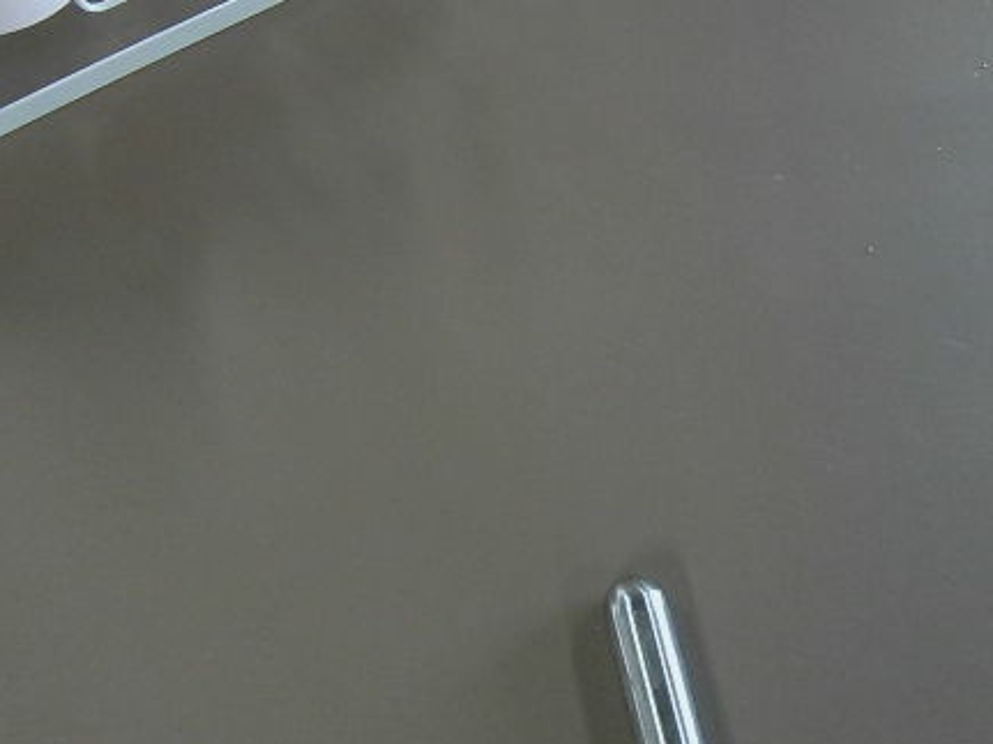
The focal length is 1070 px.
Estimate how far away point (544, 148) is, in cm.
44.6
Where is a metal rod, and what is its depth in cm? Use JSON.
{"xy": [657, 687], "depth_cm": 38.3}
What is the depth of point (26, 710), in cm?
36.7
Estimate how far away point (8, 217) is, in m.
0.41
